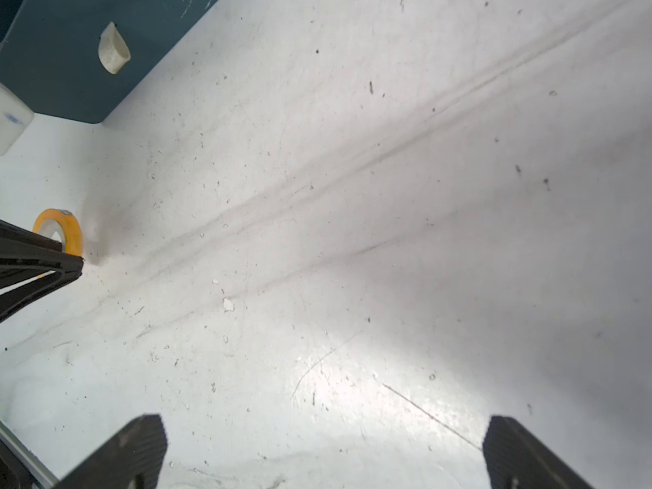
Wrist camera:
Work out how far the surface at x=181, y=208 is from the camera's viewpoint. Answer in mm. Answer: 213 millimeters
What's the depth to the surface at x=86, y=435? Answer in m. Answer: 0.284 meters
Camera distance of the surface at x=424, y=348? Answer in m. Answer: 0.135 meters
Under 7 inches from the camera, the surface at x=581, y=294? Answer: yep
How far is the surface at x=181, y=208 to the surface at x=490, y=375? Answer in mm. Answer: 186 millimeters
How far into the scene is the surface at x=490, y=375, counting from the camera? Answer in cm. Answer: 12.2 centimeters
